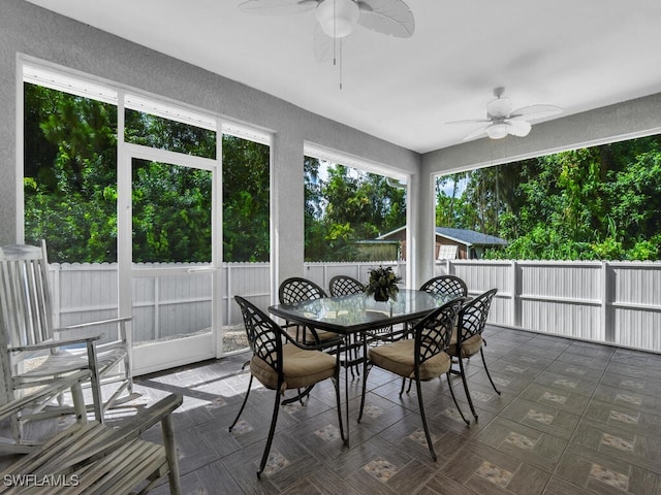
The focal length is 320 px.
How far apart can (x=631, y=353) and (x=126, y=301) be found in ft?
18.1

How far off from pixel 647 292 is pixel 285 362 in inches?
177

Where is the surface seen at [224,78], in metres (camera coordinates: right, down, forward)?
(-1.11, -1.77, 3.40)

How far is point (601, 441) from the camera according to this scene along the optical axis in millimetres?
2012

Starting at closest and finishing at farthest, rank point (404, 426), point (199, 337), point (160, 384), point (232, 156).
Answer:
point (404, 426) → point (160, 384) → point (199, 337) → point (232, 156)

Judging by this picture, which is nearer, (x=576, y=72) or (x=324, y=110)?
(x=576, y=72)

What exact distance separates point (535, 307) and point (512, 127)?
2721mm

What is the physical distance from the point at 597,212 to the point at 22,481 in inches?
230

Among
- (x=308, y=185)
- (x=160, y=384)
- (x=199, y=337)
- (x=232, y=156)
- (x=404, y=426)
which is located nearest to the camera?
(x=404, y=426)

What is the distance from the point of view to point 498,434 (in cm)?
210

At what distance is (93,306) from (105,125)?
6.93 feet

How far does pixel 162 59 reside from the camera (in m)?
2.97

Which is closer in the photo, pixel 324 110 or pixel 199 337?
pixel 199 337

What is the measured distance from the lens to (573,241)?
4.57 metres

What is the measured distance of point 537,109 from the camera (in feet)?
10.4

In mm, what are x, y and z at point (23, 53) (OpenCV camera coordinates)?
(-2212, -1401, 2330)

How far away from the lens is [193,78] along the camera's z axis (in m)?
3.18

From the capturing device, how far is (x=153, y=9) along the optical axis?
242cm

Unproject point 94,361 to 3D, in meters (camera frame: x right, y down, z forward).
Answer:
(-1.43, 0.69, 1.96)

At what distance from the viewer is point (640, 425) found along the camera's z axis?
7.21 ft

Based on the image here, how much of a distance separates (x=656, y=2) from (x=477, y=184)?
3369mm

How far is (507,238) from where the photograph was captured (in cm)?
518

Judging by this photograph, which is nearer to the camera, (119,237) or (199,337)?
(119,237)
